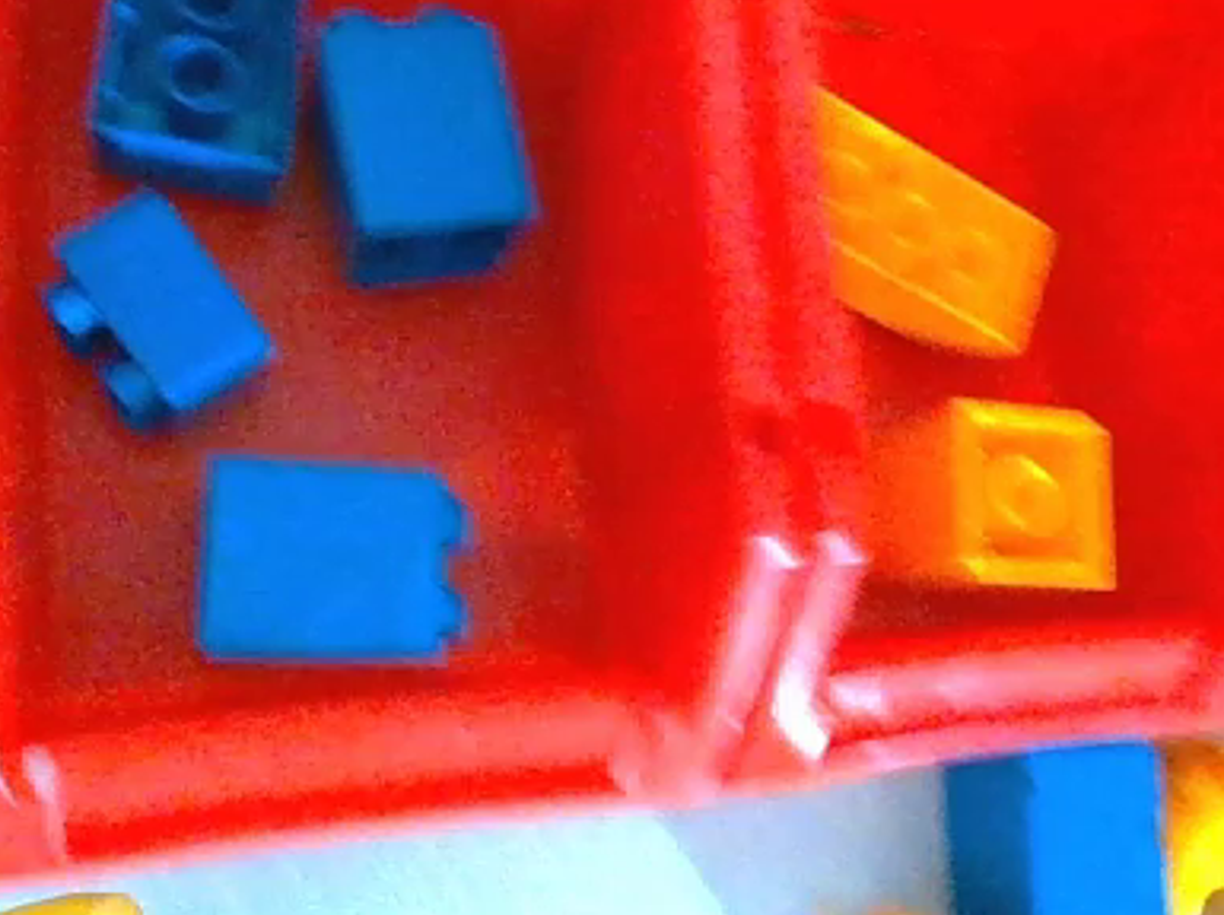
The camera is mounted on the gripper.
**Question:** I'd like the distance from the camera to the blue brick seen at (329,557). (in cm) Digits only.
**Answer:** 20.2

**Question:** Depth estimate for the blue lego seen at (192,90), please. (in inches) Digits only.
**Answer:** 8.9

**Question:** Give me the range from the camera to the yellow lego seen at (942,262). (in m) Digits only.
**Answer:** 0.267

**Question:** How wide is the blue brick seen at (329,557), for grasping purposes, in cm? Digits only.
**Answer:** 3.9

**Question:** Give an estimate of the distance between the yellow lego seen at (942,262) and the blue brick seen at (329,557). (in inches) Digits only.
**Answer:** 5.7

